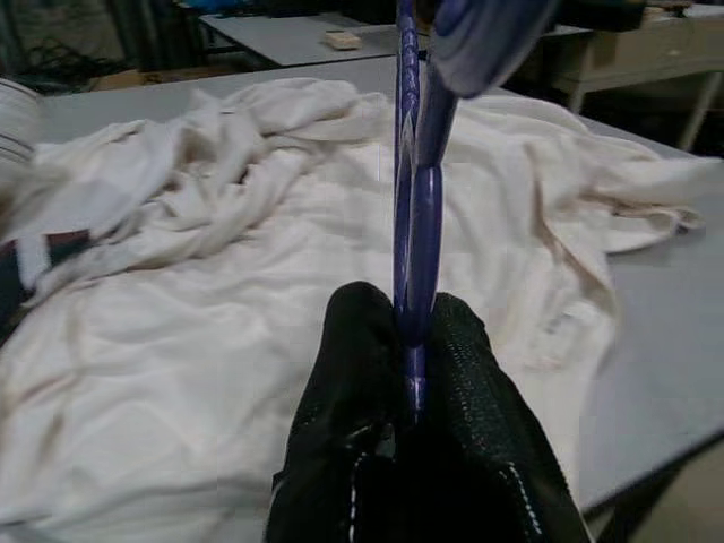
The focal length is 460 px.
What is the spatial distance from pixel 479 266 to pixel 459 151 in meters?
0.10

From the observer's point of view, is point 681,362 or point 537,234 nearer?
point 681,362

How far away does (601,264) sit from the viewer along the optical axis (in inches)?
10.25

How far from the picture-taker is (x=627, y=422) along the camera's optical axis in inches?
7.68

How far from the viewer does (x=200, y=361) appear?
0.20m

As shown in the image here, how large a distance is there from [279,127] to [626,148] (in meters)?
0.26

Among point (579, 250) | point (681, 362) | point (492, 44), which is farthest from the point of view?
point (579, 250)

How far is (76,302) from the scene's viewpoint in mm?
227

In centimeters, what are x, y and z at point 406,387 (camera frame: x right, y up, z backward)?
(0.7, -1.8, -7.0)

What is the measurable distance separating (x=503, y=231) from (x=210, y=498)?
0.20 meters

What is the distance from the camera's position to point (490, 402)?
2.44 inches

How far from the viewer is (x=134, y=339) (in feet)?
0.70

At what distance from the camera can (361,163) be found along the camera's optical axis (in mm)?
345

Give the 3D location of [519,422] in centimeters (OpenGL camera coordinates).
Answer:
(2.1, -2.0, -6.1)

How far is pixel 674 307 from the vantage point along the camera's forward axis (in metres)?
0.25

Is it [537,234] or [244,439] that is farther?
[537,234]

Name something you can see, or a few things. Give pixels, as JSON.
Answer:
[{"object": "thin purple hanger", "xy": [413, 170]}]

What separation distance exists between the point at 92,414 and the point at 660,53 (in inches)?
51.50
